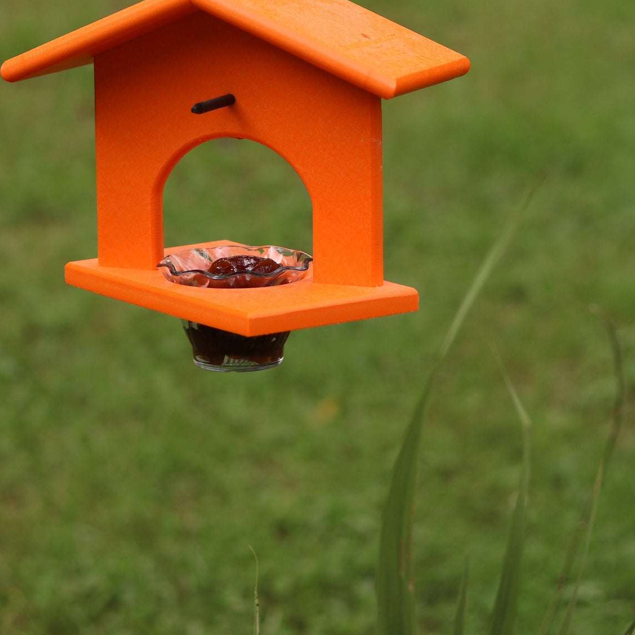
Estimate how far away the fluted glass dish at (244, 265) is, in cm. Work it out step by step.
Opposite edges: (157, 265), (309, 265)
True size ~ 8.4 cm
Size in the image = 309 - 157 = 152 px
Focal length ~ 4500 px
Distance = focal length * true size / size in the image = 4500 * 8.4 / 152 = 248.7 cm
